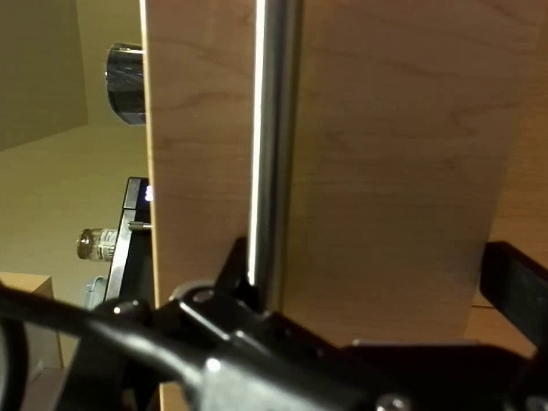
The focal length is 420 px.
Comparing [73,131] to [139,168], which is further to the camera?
[73,131]

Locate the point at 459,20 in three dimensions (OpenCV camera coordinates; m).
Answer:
(0.055, -0.055, 0.122)

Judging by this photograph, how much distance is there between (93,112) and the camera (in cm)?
424.0

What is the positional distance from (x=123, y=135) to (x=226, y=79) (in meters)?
4.47

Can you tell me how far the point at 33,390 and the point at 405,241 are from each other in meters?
1.41

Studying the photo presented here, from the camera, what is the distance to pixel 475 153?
13.7cm

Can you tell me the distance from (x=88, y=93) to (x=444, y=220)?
4.56 metres

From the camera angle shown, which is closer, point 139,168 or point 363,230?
point 363,230

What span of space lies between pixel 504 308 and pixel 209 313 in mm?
103

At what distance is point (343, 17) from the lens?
4.75 inches

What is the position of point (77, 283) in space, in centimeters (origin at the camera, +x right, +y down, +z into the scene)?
(-91.8, 36.8, 200.2)

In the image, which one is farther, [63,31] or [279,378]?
[63,31]

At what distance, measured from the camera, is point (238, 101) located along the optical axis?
0.431 ft

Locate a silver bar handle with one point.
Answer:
(269, 142)

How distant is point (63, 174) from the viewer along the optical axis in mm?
3167

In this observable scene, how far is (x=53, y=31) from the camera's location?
11.968ft

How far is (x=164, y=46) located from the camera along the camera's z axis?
12.4 centimetres

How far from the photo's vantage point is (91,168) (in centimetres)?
333.6
